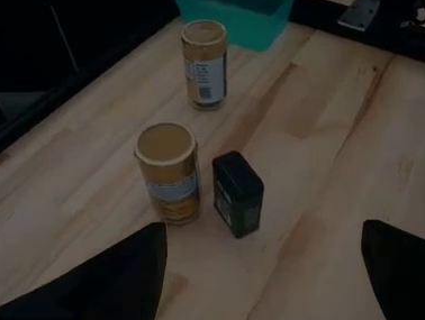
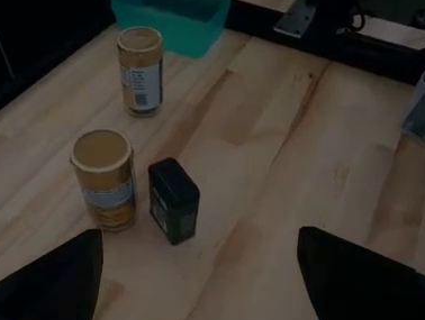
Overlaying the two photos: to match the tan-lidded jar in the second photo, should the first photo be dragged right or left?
Left.
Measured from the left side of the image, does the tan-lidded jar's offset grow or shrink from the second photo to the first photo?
Grow.
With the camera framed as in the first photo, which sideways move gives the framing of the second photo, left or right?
Right.
